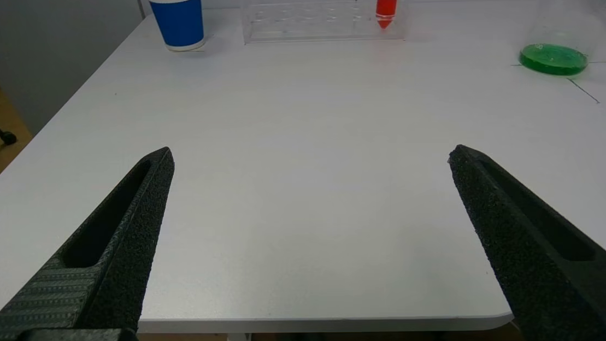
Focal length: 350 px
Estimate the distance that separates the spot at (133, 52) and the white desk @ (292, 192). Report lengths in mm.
389 mm
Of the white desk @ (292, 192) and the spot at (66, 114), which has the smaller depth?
the white desk @ (292, 192)
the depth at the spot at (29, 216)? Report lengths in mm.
278 mm
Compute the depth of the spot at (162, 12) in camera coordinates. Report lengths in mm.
476 mm
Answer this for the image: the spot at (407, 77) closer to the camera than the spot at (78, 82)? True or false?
true
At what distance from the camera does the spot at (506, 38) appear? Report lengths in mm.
524 mm
